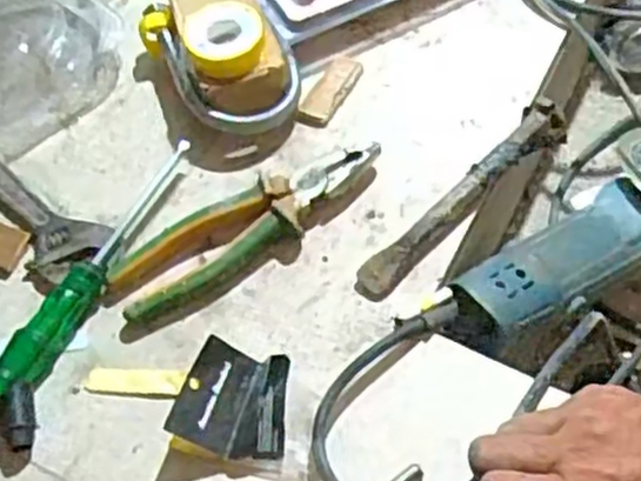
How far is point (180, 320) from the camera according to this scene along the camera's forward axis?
21.22 inches

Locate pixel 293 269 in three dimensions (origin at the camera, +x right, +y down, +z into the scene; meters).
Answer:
(-0.017, 0.018, 0.548)

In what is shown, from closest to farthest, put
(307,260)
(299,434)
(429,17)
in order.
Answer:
(299,434) → (307,260) → (429,17)

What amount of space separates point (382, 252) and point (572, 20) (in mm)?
252

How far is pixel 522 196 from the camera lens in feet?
2.253

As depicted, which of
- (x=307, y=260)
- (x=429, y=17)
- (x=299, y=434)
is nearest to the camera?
(x=299, y=434)

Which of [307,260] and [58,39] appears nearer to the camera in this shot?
[307,260]

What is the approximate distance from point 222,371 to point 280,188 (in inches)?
4.91

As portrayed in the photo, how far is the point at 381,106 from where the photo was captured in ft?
1.971

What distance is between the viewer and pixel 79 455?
503mm

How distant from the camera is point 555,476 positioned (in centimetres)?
40.9

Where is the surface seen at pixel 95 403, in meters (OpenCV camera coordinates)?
(-0.132, 0.096, 0.515)

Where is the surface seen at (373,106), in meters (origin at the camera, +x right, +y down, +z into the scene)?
(0.039, -0.098, 0.600)

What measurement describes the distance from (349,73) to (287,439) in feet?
0.886

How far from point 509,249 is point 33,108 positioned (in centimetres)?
36.7

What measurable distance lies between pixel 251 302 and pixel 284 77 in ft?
0.515

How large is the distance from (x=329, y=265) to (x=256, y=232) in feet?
0.169

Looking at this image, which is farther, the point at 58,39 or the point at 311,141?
the point at 58,39

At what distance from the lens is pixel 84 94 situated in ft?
2.102

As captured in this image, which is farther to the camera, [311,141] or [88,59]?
[88,59]

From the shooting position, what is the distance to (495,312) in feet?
1.653

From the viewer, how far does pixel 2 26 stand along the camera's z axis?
673 mm

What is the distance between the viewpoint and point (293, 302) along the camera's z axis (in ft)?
1.756
